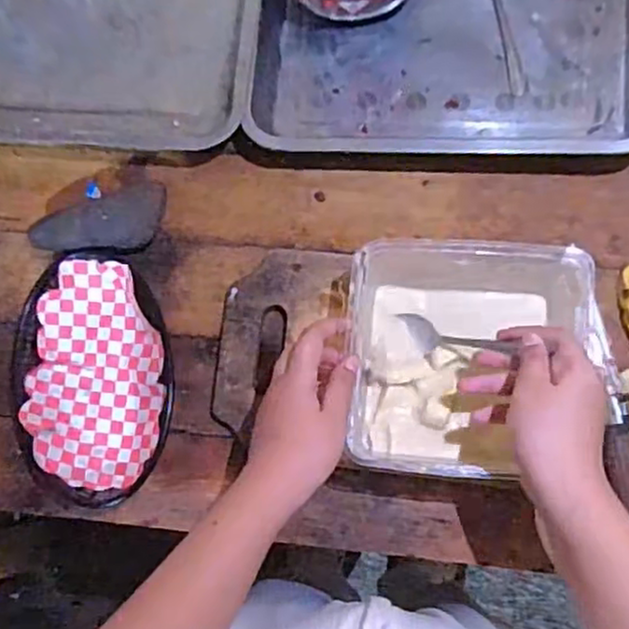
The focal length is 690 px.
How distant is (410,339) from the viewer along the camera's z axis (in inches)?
22.10

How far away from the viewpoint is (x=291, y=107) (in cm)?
64.7

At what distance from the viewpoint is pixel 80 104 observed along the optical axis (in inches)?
25.43

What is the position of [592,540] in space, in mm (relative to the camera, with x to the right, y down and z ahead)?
(156, 130, 385)

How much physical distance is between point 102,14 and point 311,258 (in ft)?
1.060

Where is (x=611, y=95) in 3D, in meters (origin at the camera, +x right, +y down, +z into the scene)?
(0.247, -0.178, 0.625)

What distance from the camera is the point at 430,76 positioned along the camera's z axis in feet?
2.115

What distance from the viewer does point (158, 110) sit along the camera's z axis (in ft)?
2.127

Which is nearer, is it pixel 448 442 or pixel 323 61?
pixel 448 442

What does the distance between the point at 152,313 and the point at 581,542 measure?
37.5 centimetres

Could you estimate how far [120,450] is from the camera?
1.911ft

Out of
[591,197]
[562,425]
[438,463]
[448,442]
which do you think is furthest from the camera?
[591,197]

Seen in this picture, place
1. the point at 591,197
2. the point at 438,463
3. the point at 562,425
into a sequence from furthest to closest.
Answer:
the point at 591,197 > the point at 438,463 > the point at 562,425

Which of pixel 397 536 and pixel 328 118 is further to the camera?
pixel 328 118

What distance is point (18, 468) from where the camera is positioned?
60.2 centimetres

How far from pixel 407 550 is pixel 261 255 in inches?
11.07

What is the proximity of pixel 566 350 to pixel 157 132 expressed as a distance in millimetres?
389

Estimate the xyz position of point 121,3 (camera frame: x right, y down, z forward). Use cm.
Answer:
(-18.9, -29.4, 70.2)

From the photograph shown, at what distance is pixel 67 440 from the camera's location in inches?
22.54

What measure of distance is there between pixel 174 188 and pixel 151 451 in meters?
0.232

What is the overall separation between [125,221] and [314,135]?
0.185 m

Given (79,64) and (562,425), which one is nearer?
(562,425)

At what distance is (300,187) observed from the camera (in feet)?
2.080
